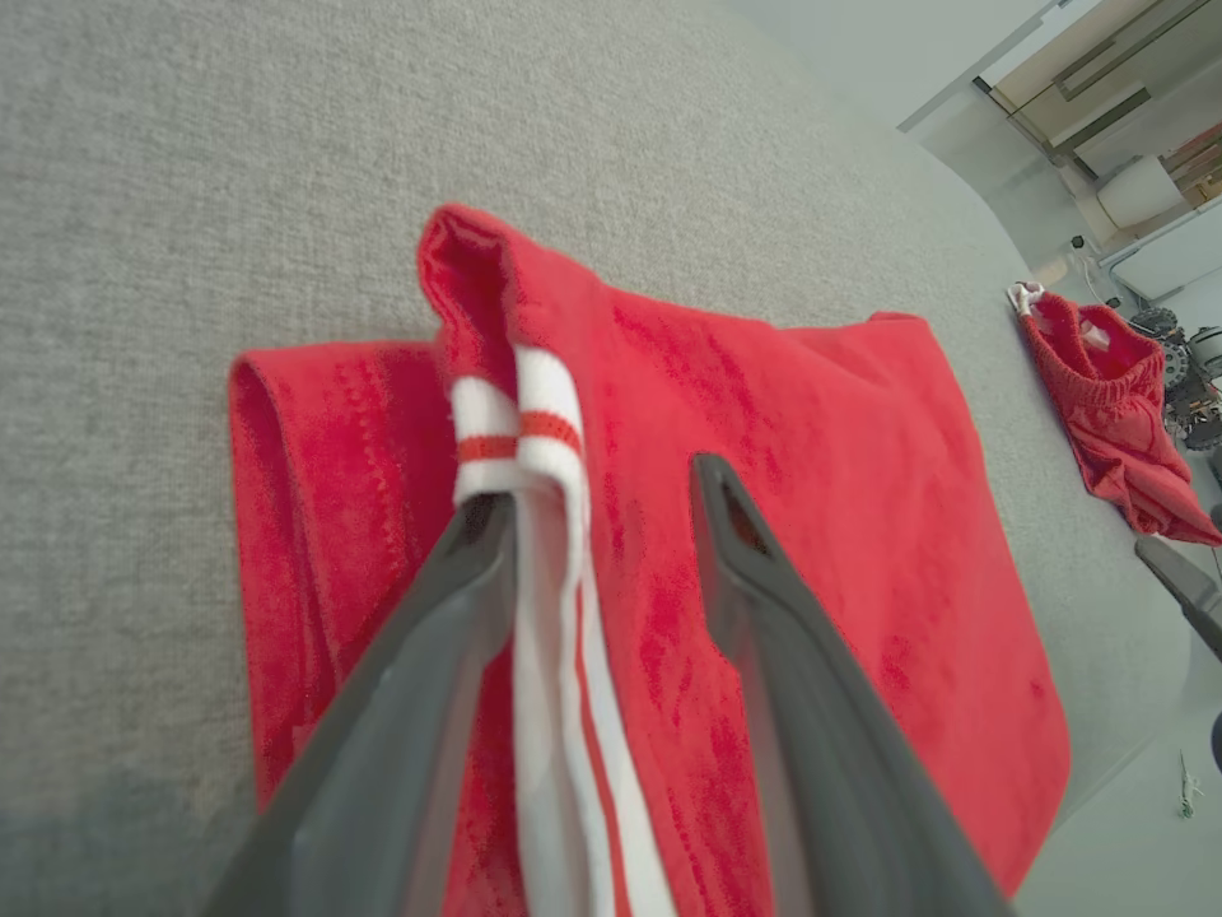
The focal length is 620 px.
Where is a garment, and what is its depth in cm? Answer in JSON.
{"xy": [1099, 361], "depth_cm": 37.5}
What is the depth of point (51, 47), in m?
0.105
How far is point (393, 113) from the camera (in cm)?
14.4
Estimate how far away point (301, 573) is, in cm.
10.0
